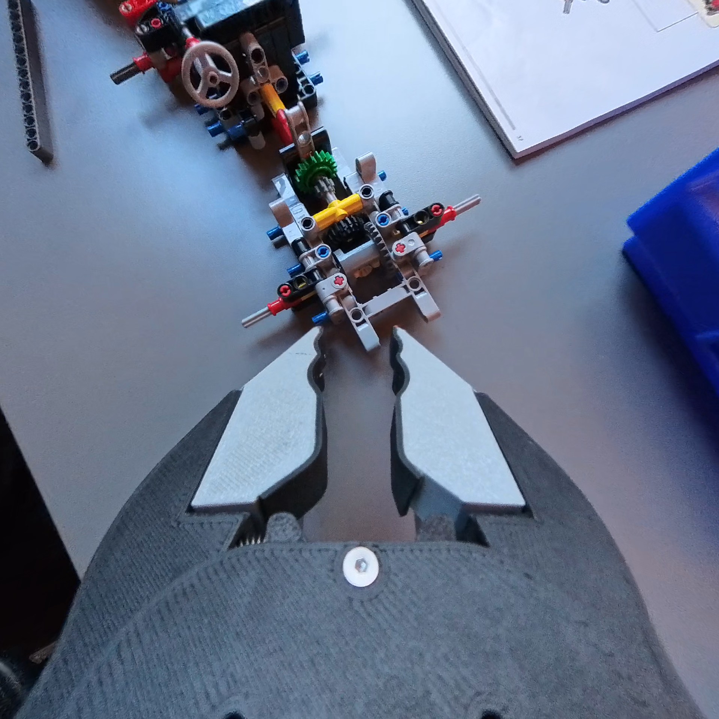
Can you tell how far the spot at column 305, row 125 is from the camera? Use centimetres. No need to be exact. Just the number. 13
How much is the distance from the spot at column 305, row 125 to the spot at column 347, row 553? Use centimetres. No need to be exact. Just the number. 16
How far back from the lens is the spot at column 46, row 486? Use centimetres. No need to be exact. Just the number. 15
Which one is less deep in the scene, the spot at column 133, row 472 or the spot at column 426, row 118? spot at column 133, row 472
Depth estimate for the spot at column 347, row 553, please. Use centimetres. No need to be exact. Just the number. 5
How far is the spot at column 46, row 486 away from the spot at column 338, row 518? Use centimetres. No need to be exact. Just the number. 15
